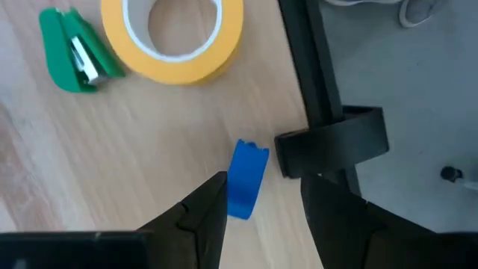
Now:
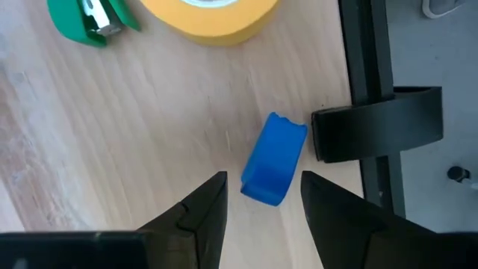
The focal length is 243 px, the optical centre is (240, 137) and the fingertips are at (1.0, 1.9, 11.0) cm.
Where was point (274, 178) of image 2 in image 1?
[245, 195]
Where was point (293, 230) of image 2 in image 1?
[268, 240]
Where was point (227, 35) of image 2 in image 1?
[195, 81]
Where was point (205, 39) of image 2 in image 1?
[178, 85]
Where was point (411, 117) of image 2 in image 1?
[359, 135]
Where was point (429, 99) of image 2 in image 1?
[373, 119]
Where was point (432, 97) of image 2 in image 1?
[375, 116]
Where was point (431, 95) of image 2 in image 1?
[374, 115]
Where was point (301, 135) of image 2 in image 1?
[264, 158]
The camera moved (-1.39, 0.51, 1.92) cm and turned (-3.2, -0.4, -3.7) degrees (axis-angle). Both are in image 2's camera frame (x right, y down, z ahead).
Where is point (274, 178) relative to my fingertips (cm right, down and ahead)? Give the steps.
Match in image 1: (245, 195)
Lens distortion: small
Corrected for the turn = (245, 195) rotated by (3.2, 0.4, 3.7) degrees = (243, 181)
Disparity in x = 243 - 274 = -31 px
Pixels from centre = 243 - 240 = 3 px
Depth = (focal length × move right - pixels from centre × move ahead) / disparity = (243 × (-1.39) - 3 × 1.92) / (-31) = (-337.77 - 5.76) / (-31) = -343.53 / (-31) = 11.1 cm
Right of the camera = (x - centre x) × depth / focal length = (274 - 240) × 11.1 / 243 = 1.6 cm
Down from the camera = (y - centre y) × depth / focal length = (178 - 137) × 11.1 / 243 = 1.9 cm
From the fingertips = (right, down, depth) - fingertips = (1.6, 1.9, 11.1) - (1.0, 1.9, 11.0) = (0.6, 0.0, 0.1) cm
Between the fingers? yes
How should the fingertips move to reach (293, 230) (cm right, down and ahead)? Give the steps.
Match in image 1: (268, 240)
Lens distortion: small
Corrected for the turn = (268, 240) rotated by (3.2, 0.4, 3.7) degrees = (263, 226)
Disparity in x = 263 - 293 = -30 px
Pixels from centre = 263 - 240 = 23 px
Depth = (focal length × move right - pixels from centre × move ahead) / disparity = (243 × (-1.39) - 23 × 1.92) / (-30) = (-337.77 - 44.16) / (-30) = -381.93 / (-30) = 12.7 cm
Right of the camera = (x - centre x) × depth / focal length = (293 - 240) × 12.7 / 243 = 2.8 cm
Down from the camera = (y - centre y) × depth / focal length = (230 - 137) × 12.7 / 243 = 4.9 cm
From the fingertips = (right, down, depth) - fingertips = (2.8, 4.9, 12.7) - (1.0, 1.9, 11.0) = (1.8, 3.0, 1.7) cm
Between the fingers? no
